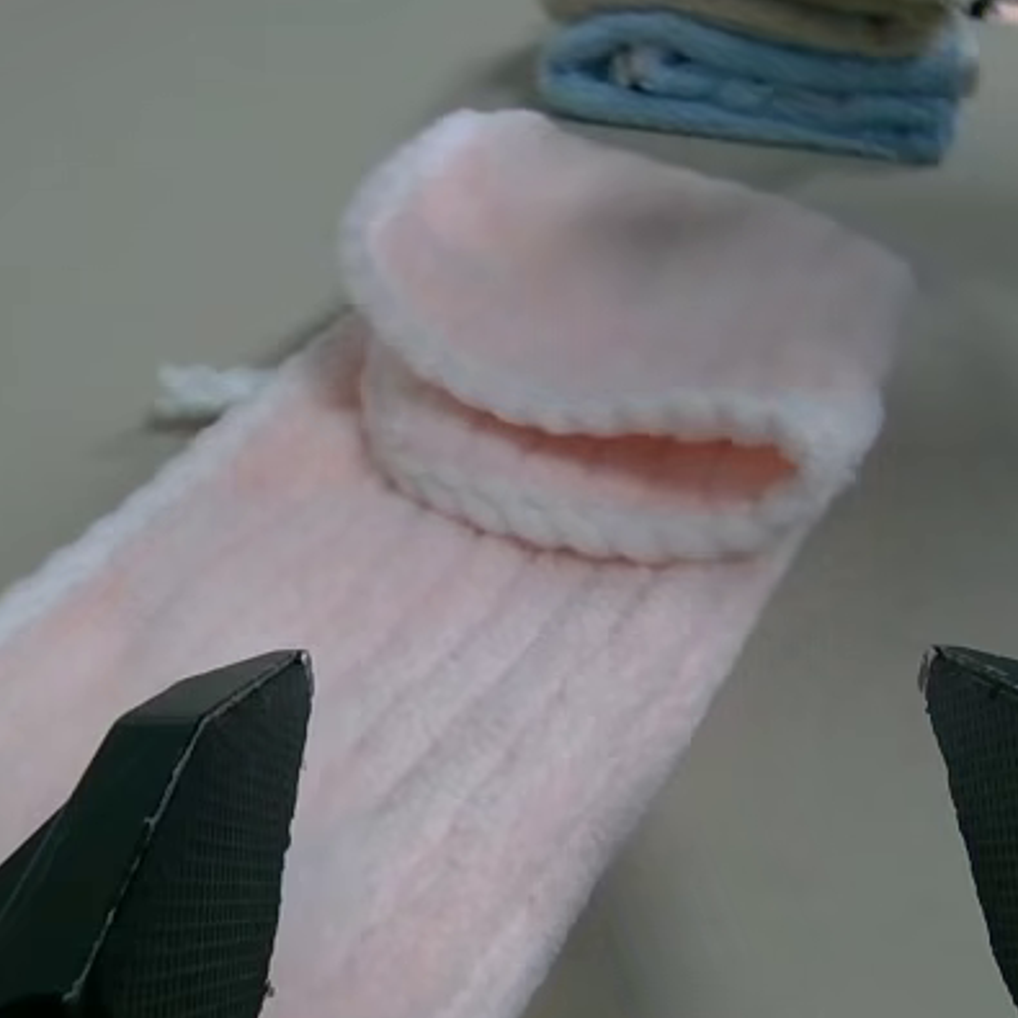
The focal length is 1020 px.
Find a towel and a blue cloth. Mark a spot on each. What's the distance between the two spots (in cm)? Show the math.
Towel: at (609, 354), depth ≈ 22.6 cm
Blue cloth: at (648, 70), depth ≈ 39.0 cm
Gap in the image plane ≈ 15.3 cm
Depth gap = 39.0 - 22.6 = 16.4 cm
Distance = √(gap in the image plane² + depth gap²) = √(15.3² + 16.4²) = 22.4 cm
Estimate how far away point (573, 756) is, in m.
0.160
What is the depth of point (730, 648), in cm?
18.4
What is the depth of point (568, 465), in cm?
20.7
